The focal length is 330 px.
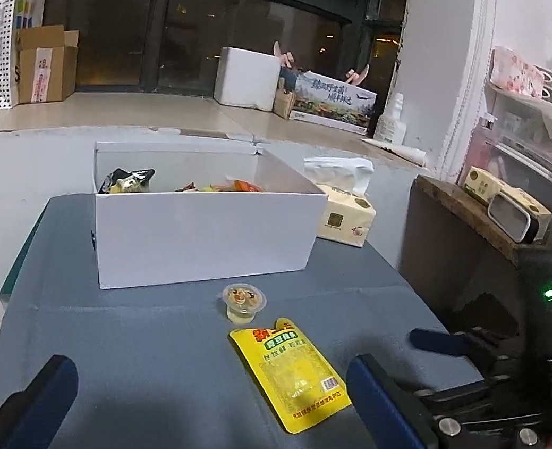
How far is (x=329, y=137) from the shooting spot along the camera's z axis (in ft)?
2.666

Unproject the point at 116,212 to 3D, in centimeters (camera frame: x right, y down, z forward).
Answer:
(-15.6, -1.4, 29.5)

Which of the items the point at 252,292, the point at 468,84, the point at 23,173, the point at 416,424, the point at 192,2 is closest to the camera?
the point at 416,424

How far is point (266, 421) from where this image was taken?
24.5 centimetres

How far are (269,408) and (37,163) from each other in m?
0.537

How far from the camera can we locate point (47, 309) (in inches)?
10.86

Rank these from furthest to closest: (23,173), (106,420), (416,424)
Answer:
(23,173) > (106,420) > (416,424)

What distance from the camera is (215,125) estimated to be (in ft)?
2.088

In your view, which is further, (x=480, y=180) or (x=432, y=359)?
(x=480, y=180)

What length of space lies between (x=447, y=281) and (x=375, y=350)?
3.281ft

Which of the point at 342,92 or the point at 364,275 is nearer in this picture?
the point at 364,275

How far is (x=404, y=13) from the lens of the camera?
0.936 meters

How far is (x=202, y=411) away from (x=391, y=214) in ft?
2.443

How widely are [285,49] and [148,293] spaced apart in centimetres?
105.2

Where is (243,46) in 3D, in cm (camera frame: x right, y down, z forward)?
(-8.6, -62.7, 102.7)

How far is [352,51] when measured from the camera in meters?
1.134

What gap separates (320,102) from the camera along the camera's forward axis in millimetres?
952

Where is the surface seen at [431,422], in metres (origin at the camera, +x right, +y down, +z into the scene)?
(0.046, 0.051, 0.071)

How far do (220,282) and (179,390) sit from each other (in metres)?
0.168

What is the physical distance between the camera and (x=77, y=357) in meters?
0.242

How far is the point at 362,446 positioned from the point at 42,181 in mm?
623

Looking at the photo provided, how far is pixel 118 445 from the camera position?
0.185 m
